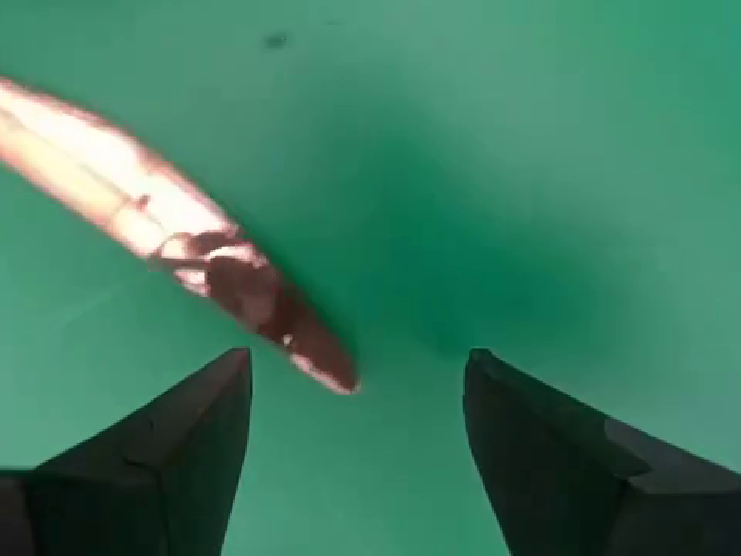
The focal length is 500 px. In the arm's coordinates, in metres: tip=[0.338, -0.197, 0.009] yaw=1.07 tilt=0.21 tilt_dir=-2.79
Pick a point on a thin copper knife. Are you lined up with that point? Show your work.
Thin copper knife: at (64, 147)
Spot straight below the gripper: (361, 349)
Error right in the picture ≈ -0.070 m
Error up in the picture ≈ 0.046 m
Picture right, in the arm's axes = (cos(yaw), sin(yaw)) = (cos(1.07), sin(1.07)) = (0.480, 0.877)
Picture up, in the arm's axes = (-sin(yaw), cos(yaw)) = (-0.877, 0.480)
Move = error right · picture right + error up · picture up = -0.070 · (0.480, 0.877) + 0.046 · (-0.877, 0.480) = (-0.074, -0.039) m
Goal = tip + move = (0.338, -0.197) + (-0.074, -0.039) = (0.264, -0.236) m
Length of the move = √((-0.074)² + (-0.039)²) = 0.084 m
Lined up (within 0.02 m)? 0.084 ≥ 0.02, so no
